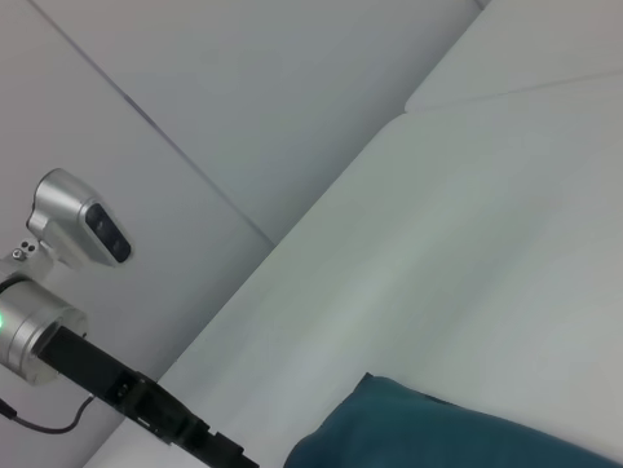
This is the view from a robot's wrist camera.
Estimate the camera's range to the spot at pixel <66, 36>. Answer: approx. 32.7in
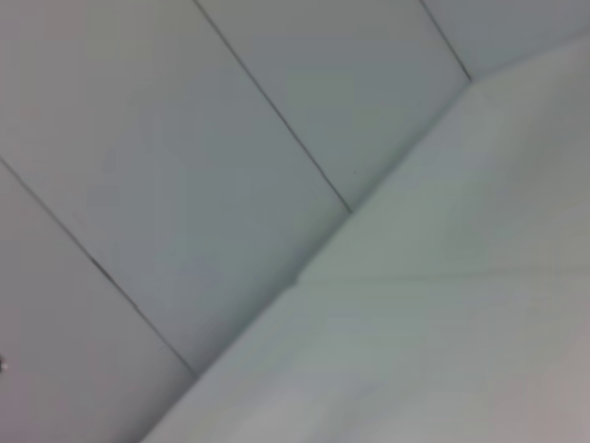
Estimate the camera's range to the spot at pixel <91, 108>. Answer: approx. 37.0in
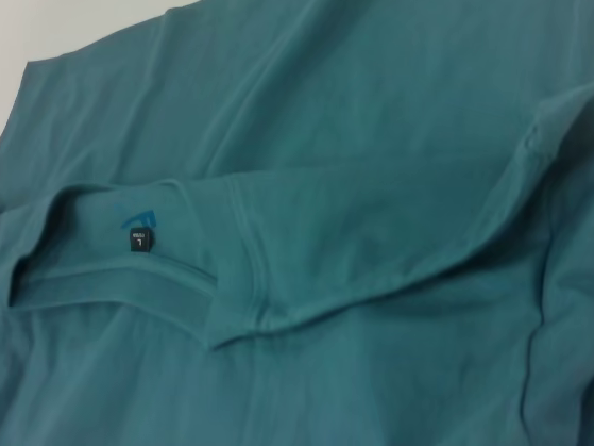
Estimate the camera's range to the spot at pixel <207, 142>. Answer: approx. 15.9in
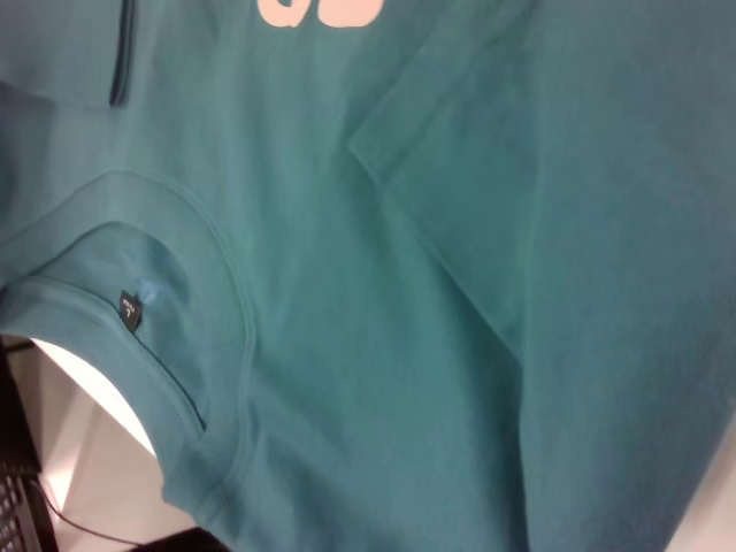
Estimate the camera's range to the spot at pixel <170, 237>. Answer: approx. 12.3in
